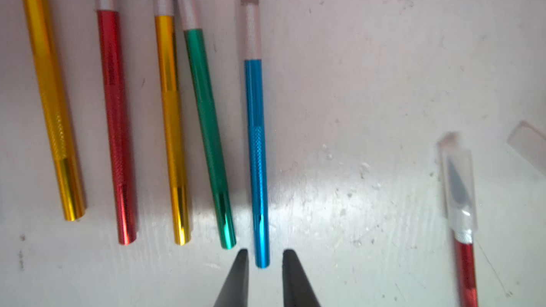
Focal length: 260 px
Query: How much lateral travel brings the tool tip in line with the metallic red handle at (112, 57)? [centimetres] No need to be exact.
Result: About 6 cm left.
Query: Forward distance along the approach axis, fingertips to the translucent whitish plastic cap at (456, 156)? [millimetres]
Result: 46 mm along the approach axis.
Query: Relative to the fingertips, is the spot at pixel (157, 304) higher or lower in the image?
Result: In the image, the spot at pixel (157, 304) appears lower than the fingertips.
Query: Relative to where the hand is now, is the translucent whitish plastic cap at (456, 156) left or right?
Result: The answer is right.
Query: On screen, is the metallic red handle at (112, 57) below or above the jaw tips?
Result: In the image, the metallic red handle at (112, 57) is above the jaw tips.
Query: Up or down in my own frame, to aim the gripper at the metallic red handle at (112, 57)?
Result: You'd move up.
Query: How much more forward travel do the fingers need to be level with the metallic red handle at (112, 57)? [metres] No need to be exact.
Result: 0.04 m.
